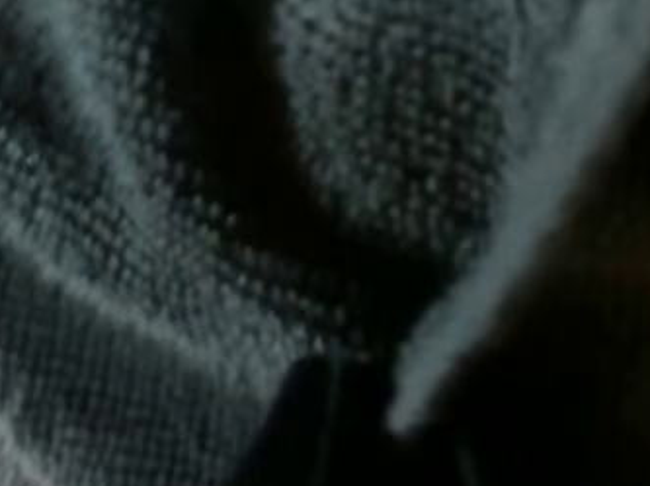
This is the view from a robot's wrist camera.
the point at (502, 151) z distance from camera ... 116 mm
camera depth of the point at (184, 67) ... 135 mm
distance from camera to the point at (346, 49) ... 122 mm
the point at (246, 16) distance from viewpoint ... 136 mm
the point at (432, 14) z distance from camera ... 117 mm
the point at (389, 334) depth from viewpoint ... 122 mm
depth reading for the point at (40, 393) ... 155 mm
